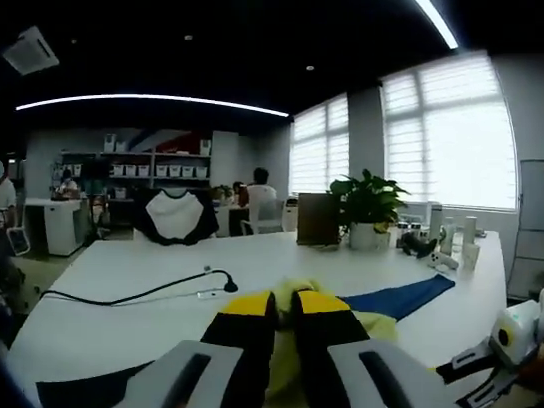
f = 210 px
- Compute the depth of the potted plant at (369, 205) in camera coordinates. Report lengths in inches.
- 33.4 inches
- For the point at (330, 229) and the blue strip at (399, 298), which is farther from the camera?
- the point at (330, 229)
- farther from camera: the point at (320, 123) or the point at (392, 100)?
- the point at (320, 123)
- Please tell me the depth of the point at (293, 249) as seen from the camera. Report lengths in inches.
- 36.3 inches
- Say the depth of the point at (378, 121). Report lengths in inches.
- 96.1 inches
